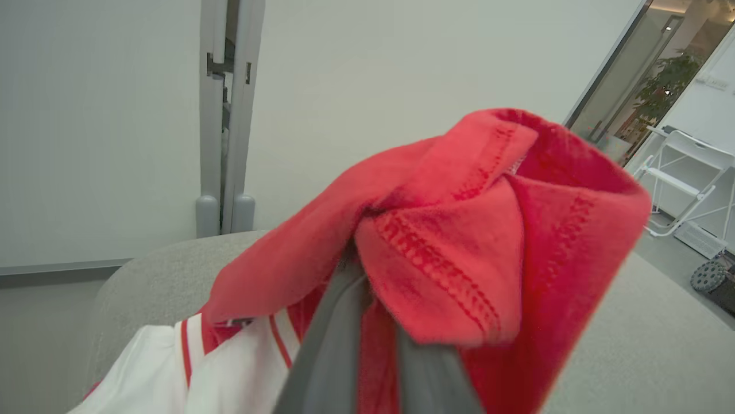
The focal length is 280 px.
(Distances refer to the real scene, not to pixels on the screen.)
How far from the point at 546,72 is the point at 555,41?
0.074 m

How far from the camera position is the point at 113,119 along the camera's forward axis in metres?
0.401

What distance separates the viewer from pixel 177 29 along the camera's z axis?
373mm

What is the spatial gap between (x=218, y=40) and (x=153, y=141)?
0.628 feet

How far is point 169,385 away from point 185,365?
0.012m

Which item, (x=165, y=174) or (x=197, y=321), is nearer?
(x=197, y=321)

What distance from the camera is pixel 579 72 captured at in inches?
29.57

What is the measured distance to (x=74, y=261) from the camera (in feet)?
1.645

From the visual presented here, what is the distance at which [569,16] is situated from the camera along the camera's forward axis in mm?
621

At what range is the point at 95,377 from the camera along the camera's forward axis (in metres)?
0.199

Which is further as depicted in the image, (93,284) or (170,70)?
(93,284)

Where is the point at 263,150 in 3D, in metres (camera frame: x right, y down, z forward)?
(-0.197, -0.104, 0.532)

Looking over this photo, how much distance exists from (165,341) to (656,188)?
341.2 centimetres

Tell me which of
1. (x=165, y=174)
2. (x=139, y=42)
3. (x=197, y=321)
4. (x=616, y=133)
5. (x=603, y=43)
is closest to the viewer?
(x=197, y=321)

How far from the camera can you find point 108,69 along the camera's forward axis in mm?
364

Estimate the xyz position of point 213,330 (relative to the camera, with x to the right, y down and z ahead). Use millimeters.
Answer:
(-98, 79, 176)

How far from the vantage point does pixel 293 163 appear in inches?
22.60

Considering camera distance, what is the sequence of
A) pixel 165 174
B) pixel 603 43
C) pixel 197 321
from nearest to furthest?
pixel 197 321
pixel 165 174
pixel 603 43

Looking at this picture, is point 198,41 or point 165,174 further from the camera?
point 165,174

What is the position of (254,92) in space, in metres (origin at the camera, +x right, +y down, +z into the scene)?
(-0.188, -0.186, 0.464)

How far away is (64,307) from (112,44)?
469 mm

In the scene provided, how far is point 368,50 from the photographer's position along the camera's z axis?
494mm

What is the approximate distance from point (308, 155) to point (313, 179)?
61mm
